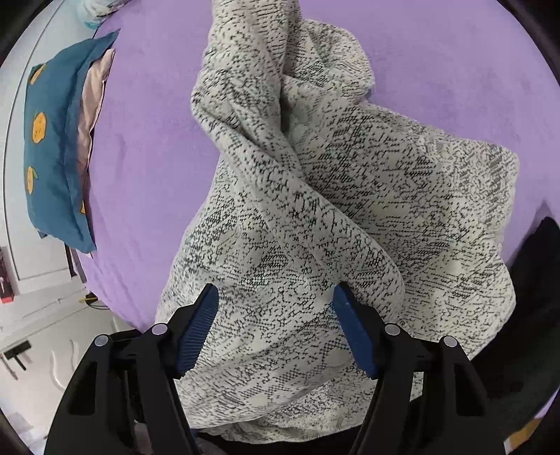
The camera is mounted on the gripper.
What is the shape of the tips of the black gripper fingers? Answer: The tips of the gripper fingers are narrow and tapered.
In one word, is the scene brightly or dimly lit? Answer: Brightly
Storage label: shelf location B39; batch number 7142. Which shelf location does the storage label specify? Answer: Shelf location B39
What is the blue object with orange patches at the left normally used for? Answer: It appears to be a pillow or cushion, which is normally used for support and comfort when resting.
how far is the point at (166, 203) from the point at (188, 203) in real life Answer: 4.1 centimetres
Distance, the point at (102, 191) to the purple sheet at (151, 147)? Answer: 18.7 centimetres
